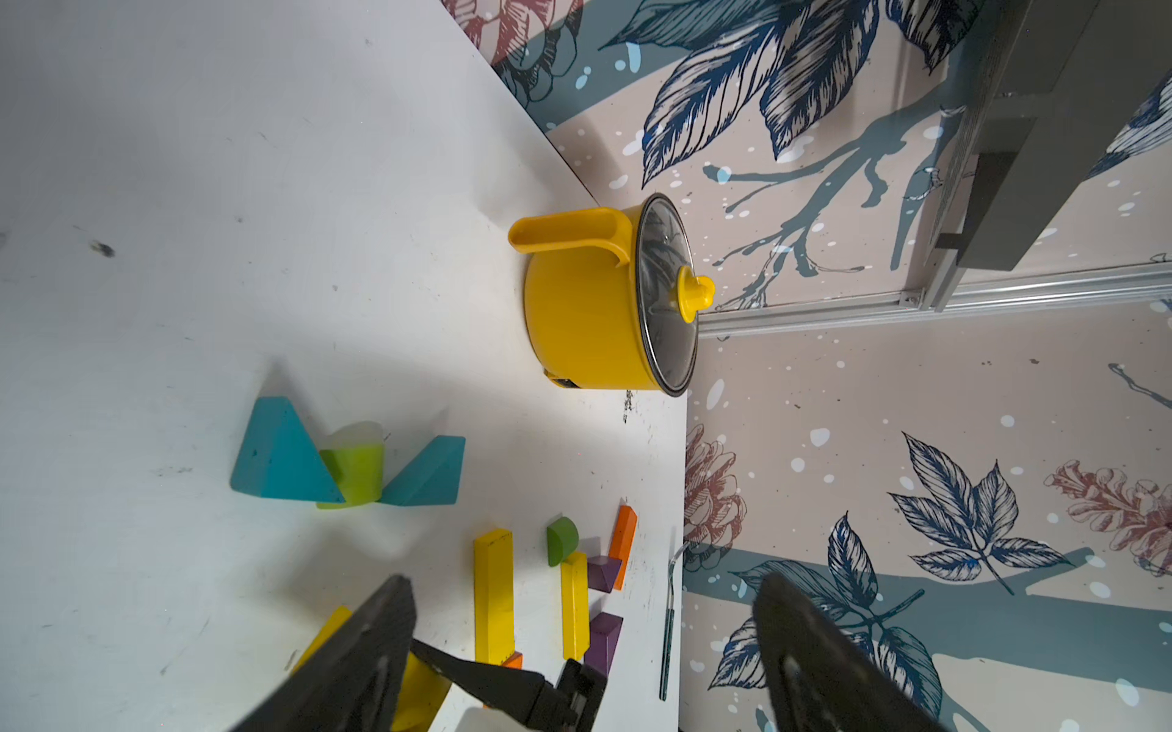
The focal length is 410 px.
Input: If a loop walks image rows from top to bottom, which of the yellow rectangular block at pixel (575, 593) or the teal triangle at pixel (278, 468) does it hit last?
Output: the yellow rectangular block
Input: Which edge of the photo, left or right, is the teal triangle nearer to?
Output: left
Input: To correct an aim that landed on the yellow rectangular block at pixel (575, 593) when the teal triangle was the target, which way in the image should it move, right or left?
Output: left
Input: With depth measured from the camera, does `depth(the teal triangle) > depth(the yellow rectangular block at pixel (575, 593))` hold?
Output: no
